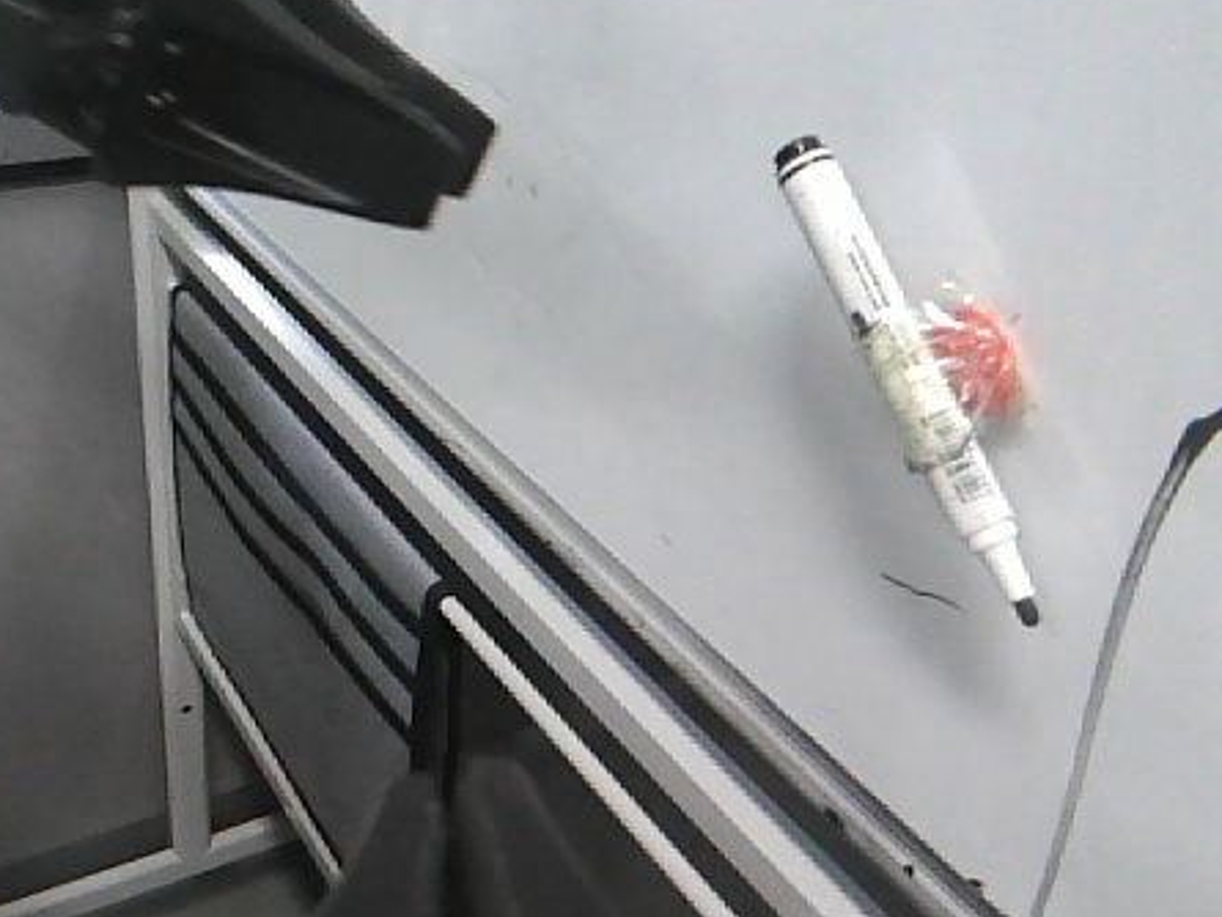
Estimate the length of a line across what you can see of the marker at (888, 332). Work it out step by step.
True size ≈ 13.7 cm
Edge pixels: (799, 142), (1025, 624)
Size in the image = √((1025 − 799)² + (624 − 142)²) = 532 px
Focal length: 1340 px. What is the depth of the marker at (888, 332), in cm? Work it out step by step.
Distance = focal length × true size ÷ size in the image = 1340 × 13.7 ÷ 532 = 34.5 cm
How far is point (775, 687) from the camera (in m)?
0.442
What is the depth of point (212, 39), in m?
0.281
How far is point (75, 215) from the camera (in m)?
0.968
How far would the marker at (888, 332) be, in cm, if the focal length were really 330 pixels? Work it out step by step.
Distance = focal length × true size ÷ size in the image = 330 × 13.7 ÷ 532 = 8.5 cm
